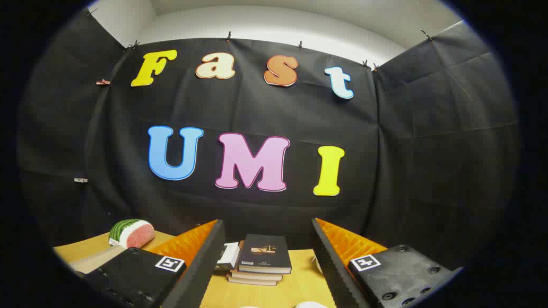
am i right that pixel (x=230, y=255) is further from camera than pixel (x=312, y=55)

no

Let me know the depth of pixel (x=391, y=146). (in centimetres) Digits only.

102.9

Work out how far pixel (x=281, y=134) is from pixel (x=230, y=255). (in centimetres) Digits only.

73.9

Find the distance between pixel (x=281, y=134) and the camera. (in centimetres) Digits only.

97.5

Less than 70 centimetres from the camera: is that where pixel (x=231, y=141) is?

no

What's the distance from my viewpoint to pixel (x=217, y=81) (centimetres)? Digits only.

94.6

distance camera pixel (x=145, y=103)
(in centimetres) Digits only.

85.4

